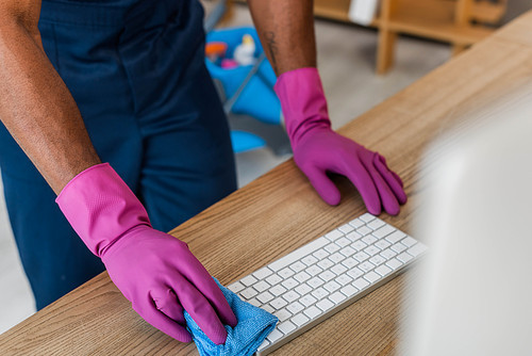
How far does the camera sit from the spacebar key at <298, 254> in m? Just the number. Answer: 1.20
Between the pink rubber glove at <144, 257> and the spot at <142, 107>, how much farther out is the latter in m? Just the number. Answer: 0.38
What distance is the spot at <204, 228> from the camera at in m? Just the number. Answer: 1.27
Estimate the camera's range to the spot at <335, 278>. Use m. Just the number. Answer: 1.15
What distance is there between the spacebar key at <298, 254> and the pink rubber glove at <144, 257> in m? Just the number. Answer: 0.21
